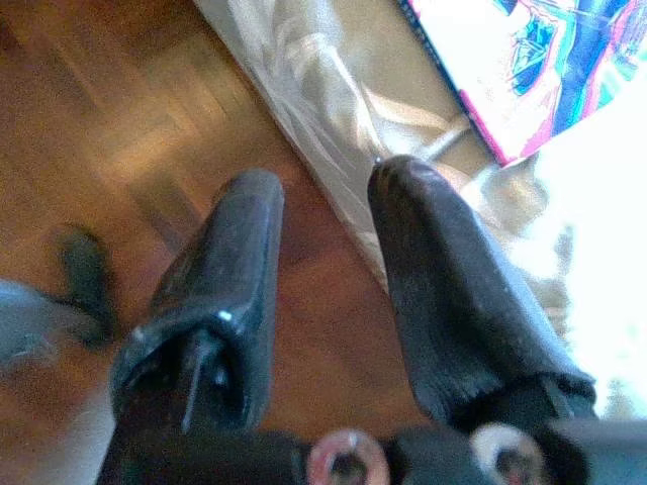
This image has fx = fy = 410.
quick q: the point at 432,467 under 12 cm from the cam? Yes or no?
yes

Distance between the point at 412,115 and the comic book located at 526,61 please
approximately 6.9 cm

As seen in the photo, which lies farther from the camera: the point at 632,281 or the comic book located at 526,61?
the point at 632,281

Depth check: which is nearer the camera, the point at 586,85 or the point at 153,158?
the point at 586,85

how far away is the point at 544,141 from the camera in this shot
approximately 23.9 cm

